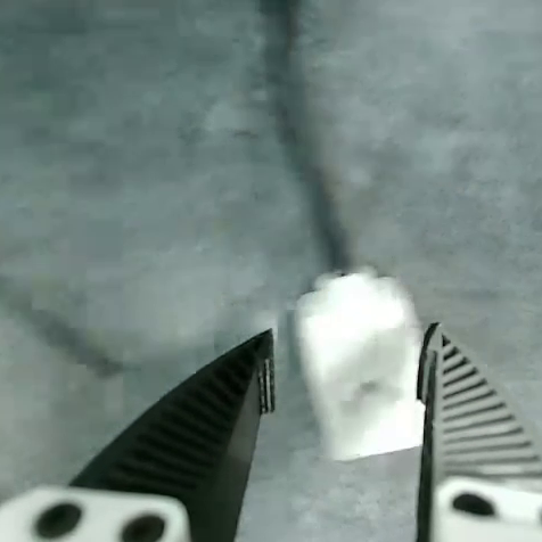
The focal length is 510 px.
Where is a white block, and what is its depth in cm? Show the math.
Pixel: (356, 369)
Edge pixels: (346, 273), (382, 454)
Apparent span = √((382 - 346)² + (454 - 273)²) = 185 px
Physical span ≈ 5.3 cm
Depth = focal length · physical span / apparent span = 510 · 5.3 / 185 = 14.6 cm
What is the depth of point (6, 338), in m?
0.154
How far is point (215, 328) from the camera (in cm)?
15.2
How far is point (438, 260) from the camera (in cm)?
14.2
